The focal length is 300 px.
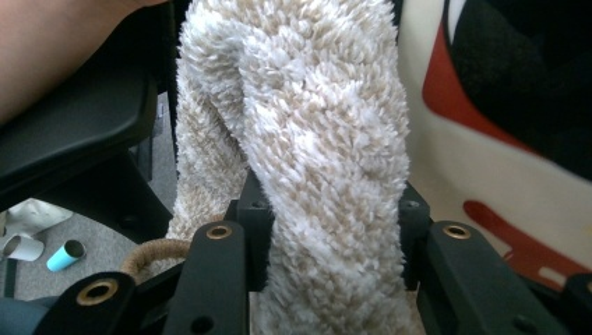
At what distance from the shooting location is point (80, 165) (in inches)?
8.28

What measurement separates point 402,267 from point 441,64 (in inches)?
4.41

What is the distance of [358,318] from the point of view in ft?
0.235

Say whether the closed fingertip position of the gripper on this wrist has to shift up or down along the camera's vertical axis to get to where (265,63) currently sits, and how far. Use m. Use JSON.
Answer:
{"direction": "up", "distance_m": 0.033}

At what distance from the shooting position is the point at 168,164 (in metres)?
1.229

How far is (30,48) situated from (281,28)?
23.3 centimetres

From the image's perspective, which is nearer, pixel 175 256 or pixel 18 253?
pixel 175 256

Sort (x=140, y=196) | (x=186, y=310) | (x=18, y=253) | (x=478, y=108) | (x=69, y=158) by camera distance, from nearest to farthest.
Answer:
(x=186, y=310), (x=478, y=108), (x=69, y=158), (x=140, y=196), (x=18, y=253)

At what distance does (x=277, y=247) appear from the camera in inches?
2.98

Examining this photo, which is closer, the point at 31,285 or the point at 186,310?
the point at 186,310

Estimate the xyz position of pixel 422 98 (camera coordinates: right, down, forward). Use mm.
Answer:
(68, -37, 161)

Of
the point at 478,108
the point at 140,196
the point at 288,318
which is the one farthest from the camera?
the point at 140,196

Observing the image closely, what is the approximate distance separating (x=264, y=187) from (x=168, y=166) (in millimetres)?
1248

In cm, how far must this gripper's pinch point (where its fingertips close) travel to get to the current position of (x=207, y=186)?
4.7

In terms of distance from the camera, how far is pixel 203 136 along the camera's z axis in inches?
4.48

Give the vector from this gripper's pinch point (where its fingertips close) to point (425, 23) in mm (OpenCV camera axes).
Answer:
(54, -76, 34)

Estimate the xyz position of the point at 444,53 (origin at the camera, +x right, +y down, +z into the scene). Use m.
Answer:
(0.071, -0.054, 0.144)

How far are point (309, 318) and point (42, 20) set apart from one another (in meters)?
0.261

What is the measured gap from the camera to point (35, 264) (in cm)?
118.4

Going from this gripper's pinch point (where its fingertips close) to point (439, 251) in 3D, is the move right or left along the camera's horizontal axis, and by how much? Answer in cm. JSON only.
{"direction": "right", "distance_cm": 2.3}

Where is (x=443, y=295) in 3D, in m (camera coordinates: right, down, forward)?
(0.032, 0.028, 0.065)

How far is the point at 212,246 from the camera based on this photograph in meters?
0.068

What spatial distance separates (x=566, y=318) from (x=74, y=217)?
1534 millimetres

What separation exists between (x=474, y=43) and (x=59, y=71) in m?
0.279

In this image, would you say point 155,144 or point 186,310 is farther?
point 155,144

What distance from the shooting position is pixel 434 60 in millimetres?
149

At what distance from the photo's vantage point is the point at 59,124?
0.217m
